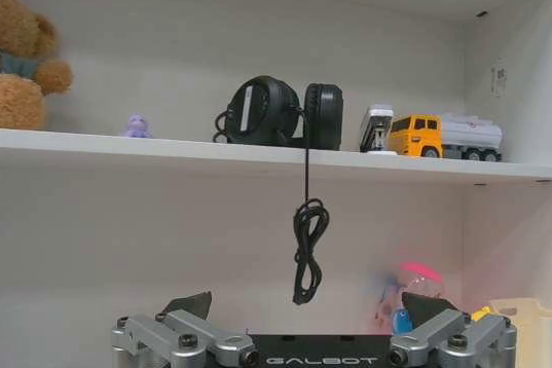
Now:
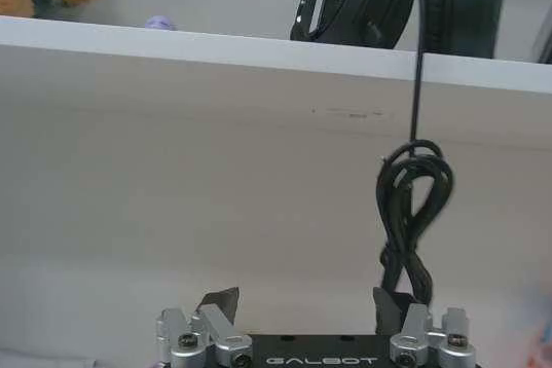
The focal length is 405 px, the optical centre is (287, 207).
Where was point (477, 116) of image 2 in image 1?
[334, 172]
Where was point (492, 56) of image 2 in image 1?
[340, 143]
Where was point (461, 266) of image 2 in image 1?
[331, 261]
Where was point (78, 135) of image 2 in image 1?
[39, 188]
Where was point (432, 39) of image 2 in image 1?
[309, 136]
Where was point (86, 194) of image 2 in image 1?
[49, 236]
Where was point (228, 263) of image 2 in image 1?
[172, 278]
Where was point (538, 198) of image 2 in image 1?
[372, 212]
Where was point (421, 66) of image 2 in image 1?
[308, 156]
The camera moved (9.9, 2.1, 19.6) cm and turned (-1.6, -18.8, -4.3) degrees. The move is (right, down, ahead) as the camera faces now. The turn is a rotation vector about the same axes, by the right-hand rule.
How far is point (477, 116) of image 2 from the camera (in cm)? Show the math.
Match in image 1: (334, 172)
Lens distortion: small
With the camera's turn undone = (334, 172) rotated by (1.6, 18.8, 4.3) degrees = (483, 166)
Disparity in y = 166 - 116 = 50 px
Pixels from centre = 166 - 207 = -41 px
Depth = (focal length · move down - pixels from centre · move ahead) / disparity = (405 · 2.1 - (-41) · 19.6) / 50 = (850.5 - (-803.6)) / 50 = 1654.1 / 50 = 33.1 cm
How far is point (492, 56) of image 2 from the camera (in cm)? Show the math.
Match in image 1: (340, 143)
Lens distortion: small
With the camera's turn undone = (340, 143) rotated by (1.6, 18.8, 4.3) degrees = (493, 134)
Disparity in y = 134 - 56 = 78 px
Pixels from centre = 134 - 207 = -73 px
Depth = (focal length · move down - pixels from centre · move ahead) / disparity = (405 · 2.1 - (-73) · 19.6) / 78 = (850.5 - (-1430.8)) / 78 = 2281.3 / 78 = 29.2 cm
